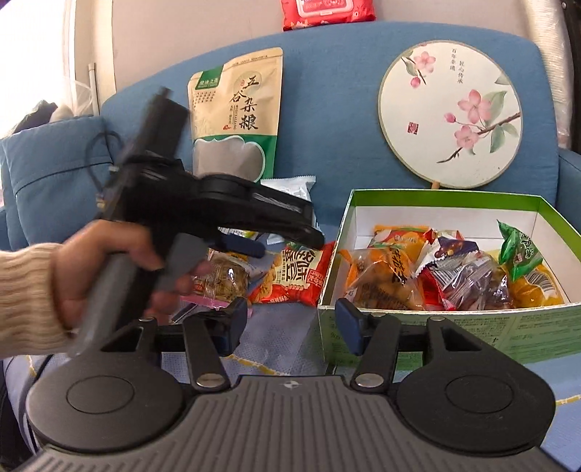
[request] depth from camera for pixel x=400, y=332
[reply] 8.3 cm
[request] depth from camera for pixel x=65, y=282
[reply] 12.0 cm
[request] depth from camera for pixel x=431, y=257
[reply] 21.4 cm
